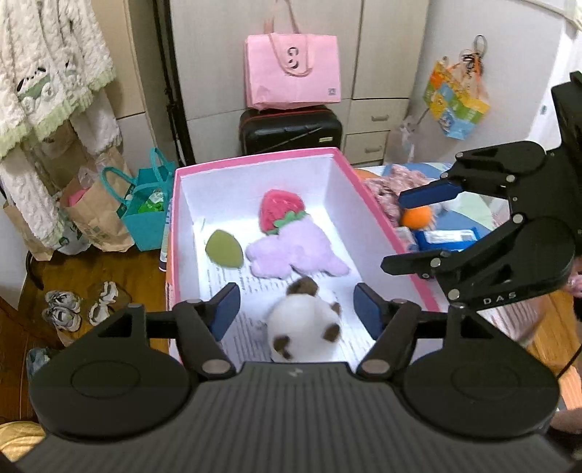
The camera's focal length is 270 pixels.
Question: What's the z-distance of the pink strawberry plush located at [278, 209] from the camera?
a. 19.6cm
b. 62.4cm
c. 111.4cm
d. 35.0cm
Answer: d. 35.0cm

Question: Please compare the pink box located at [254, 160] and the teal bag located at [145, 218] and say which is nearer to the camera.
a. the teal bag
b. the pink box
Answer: b. the pink box

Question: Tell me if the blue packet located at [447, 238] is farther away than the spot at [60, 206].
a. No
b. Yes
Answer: a. No

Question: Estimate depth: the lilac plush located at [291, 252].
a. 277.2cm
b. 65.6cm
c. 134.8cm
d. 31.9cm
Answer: d. 31.9cm

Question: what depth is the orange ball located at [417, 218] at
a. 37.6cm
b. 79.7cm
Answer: a. 37.6cm

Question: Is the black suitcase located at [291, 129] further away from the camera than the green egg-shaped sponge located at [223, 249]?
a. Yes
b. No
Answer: a. Yes

